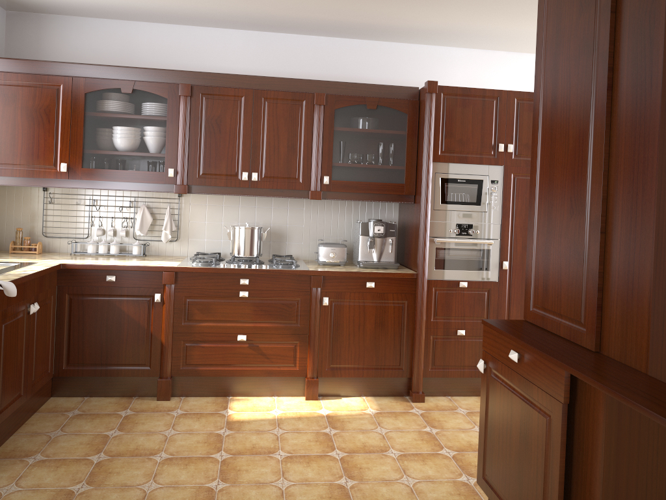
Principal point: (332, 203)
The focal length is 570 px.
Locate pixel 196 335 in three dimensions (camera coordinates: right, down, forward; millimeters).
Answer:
(-838, 808, 3534)

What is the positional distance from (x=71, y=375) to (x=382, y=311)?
6.31 ft

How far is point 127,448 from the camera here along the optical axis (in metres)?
2.81

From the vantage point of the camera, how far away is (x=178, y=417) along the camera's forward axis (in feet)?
10.6

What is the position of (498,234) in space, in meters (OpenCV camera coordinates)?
(1.09, 0.20, 3.79)

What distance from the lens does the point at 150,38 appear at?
4.04m

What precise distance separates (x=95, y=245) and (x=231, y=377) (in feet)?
4.25

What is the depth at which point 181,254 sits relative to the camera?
13.4 ft

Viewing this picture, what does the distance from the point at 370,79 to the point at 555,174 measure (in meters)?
2.31

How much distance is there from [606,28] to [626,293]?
852mm

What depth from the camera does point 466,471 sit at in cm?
272

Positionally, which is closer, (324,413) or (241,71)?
(324,413)

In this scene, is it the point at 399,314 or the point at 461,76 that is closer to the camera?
the point at 399,314

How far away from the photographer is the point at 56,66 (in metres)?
3.54

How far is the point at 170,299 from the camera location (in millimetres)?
3488

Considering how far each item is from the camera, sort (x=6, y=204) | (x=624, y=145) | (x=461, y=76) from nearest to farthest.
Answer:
(x=624, y=145)
(x=6, y=204)
(x=461, y=76)

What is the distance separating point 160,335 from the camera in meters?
3.50

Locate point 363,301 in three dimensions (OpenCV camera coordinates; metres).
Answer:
(0.20, 0.62, 3.68)

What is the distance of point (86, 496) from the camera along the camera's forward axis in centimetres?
235

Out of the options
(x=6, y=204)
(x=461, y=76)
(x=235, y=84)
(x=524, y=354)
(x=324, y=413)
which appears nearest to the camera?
(x=524, y=354)

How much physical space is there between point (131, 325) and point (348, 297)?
1335 mm

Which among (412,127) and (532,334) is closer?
(532,334)

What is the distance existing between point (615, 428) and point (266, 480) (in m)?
1.55
